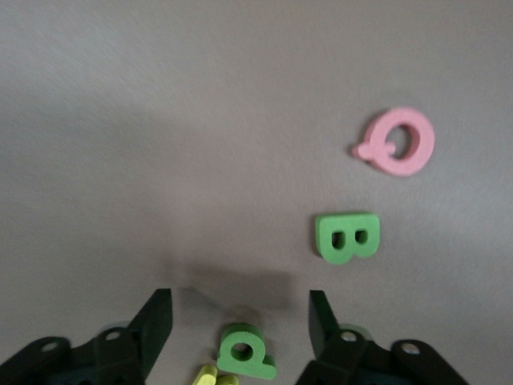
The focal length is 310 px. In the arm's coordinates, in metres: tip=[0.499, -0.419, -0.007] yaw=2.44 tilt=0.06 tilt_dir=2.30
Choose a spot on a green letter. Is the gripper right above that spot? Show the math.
Green letter: pixel (244, 353)
Where the gripper would land: (239, 309)
Offset right in the picture: about 0.003 m
Offset up in the picture: about -0.024 m
Picture right, in the arm's axes = (cos(yaw), sin(yaw)) = (cos(2.44), sin(2.44)) = (-0.764, 0.645)
Picture up, in the arm's axes = (-sin(yaw), cos(yaw)) = (-0.645, -0.764)
Move = offset right * picture right + offset up * picture up = 0.003 * (-0.764, 0.645) + (-0.024) * (-0.645, -0.764) = (0.013, 0.020) m
Goal = tip + move = (0.499, -0.419) + (0.013, 0.020) = (0.512, -0.399) m
Length of the move = sqrt(0.013^2 + 0.020^2) = 0.024 m
Lined up (within 0.02 m)? 0.024 >= 0.02, so no
